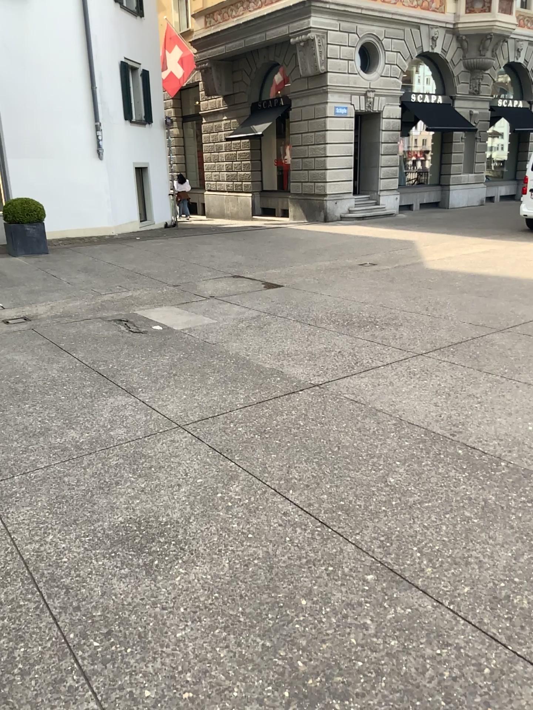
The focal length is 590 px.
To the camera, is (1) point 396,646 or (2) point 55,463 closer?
(1) point 396,646

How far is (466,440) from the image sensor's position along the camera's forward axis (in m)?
3.25

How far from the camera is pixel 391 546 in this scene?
238cm

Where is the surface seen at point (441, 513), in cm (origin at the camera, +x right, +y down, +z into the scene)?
(77, 73, 259)

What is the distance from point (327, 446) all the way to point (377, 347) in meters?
1.84

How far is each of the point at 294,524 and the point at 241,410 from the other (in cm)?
130

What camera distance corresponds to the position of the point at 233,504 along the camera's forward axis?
8.91ft

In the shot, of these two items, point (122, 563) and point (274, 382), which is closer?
point (122, 563)

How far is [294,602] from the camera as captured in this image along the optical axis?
2092mm

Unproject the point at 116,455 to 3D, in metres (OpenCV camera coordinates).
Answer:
(-0.81, 0.59, 3.23)

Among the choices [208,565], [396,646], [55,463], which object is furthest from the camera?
[55,463]

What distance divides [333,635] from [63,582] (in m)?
1.03

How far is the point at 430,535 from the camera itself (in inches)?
96.0

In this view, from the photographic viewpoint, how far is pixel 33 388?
427cm

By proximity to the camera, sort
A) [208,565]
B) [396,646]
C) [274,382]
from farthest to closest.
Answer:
[274,382] > [208,565] > [396,646]

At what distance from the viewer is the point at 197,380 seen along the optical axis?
4316 mm

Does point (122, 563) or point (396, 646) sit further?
point (122, 563)

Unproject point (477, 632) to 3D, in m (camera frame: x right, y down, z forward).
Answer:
(0.69, 0.93, 1.93)

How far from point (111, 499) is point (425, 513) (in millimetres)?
1442

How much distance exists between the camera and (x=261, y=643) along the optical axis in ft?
6.27

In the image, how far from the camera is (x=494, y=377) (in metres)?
4.19

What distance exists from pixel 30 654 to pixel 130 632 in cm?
32

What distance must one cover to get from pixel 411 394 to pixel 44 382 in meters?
2.64
